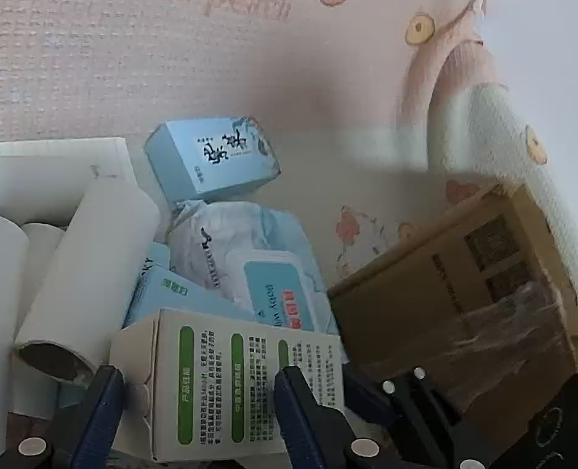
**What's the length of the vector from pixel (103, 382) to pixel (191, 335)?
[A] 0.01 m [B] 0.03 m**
B

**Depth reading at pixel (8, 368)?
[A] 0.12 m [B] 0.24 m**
A

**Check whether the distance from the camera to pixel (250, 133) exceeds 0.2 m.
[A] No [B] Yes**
B

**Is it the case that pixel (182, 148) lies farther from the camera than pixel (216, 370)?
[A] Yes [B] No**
A

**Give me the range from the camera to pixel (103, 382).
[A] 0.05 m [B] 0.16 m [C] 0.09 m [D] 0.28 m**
C

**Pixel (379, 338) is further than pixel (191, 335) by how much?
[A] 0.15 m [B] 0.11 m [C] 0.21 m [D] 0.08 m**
C

